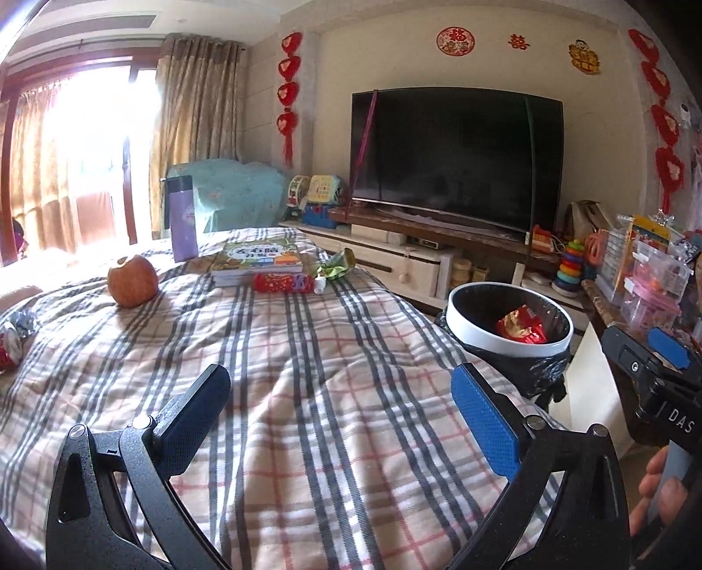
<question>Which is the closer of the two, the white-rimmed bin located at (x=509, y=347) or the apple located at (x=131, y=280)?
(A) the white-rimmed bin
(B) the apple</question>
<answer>(A)</answer>
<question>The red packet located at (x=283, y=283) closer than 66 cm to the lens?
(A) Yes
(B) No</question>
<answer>(A)</answer>
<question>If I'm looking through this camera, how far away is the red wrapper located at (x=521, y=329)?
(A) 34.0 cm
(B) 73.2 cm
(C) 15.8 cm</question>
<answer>(A)</answer>
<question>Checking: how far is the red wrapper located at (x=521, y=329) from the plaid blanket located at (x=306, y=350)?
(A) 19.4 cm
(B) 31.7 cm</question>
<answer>(B)</answer>
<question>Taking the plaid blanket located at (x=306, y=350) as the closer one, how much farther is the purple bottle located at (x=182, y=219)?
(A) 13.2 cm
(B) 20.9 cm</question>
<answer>(B)</answer>
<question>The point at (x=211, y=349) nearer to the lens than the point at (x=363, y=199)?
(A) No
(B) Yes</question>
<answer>(B)</answer>
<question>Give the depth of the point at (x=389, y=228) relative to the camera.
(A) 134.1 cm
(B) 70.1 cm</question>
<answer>(A)</answer>
